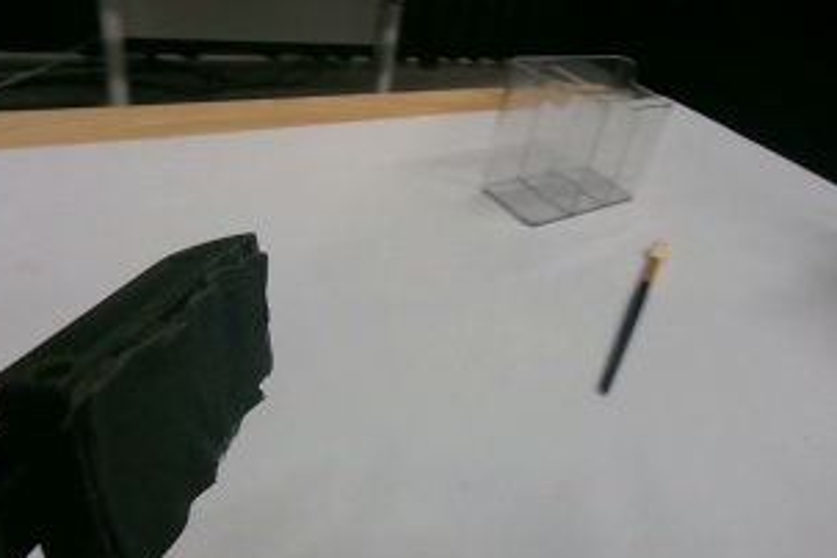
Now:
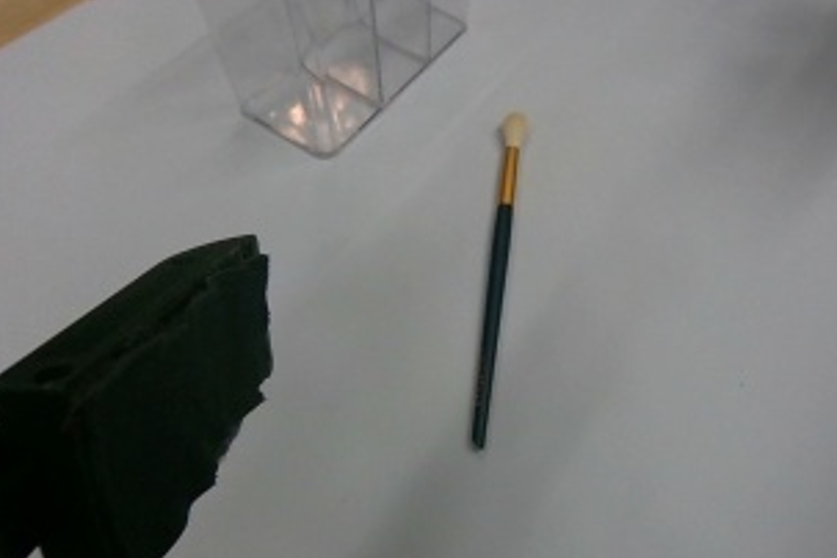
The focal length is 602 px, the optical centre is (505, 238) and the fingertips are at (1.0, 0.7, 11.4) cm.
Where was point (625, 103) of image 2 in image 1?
[737, 267]
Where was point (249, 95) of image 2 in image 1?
[493, 183]
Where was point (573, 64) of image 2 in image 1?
[702, 238]
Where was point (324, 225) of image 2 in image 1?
[520, 256]
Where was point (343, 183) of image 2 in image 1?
[537, 242]
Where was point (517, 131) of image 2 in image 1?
[660, 251]
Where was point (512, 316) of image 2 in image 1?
[638, 341]
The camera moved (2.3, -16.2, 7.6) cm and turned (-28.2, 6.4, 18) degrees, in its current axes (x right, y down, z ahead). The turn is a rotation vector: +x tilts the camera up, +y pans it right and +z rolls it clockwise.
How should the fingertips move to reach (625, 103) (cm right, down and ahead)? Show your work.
Match in image 1: (737, 267)
Lens distortion: small
With the camera's turn undone = (737, 267) rotated by (28.2, -6.4, -18) degrees = (635, -113)
Disparity in y = -113 - 103 = -216 px
Pixels from centre = -113 - 238 = -351 px
Depth = (focal length × move down - pixels from centre × move ahead) / disparity = (602 × (-16.2) - (-351) × 7.6) / (-216) = (-9752.4 - (-2667.6)) / (-216) = -7084.8 / (-216) = 32.8 cm
Right of the camera = (x - centre x) × depth / focal length = (625 - 505) × 32.8 / 602 = 6.5 cm
Down from the camera = (y - centre y) × depth / focal length = (103 - 238) × 32.8 / 602 = -7.4 cm
From the fingertips = (right, down, depth) - fingertips = (6.5, -7.4, 32.8) - (1.0, 0.7, 11.4) = (5.5, -8.1, 21.4) cm
Between the fingers? no
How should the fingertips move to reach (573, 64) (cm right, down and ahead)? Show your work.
Match in image 1: (702, 238)
Lens distortion: small
With the camera's turn undone = (702, 238) rotated by (28.2, -6.4, -18) degrees = (593, -137)
Disparity in y = -137 - 64 = -201 px
Pixels from centre = -137 - 238 = -375 px
Depth = (focal length × move down - pixels from centre × move ahead) / disparity = (602 × (-16.2) - (-375) × 7.6) / (-201) = (-9752.4 - (-2850)) / (-201) = -6902.4 / (-201) = 34.3 cm
Right of the camera = (x - centre x) × depth / focal length = (573 - 505) × 34.3 / 602 = 3.9 cm
Down from the camera = (y - centre y) × depth / focal length = (64 - 238) × 34.3 / 602 = -9.9 cm
From the fingertips = (right, down, depth) - fingertips = (3.9, -9.9, 34.3) - (1.0, 0.7, 11.4) = (2.9, -10.6, 22.9) cm
Between the fingers? no
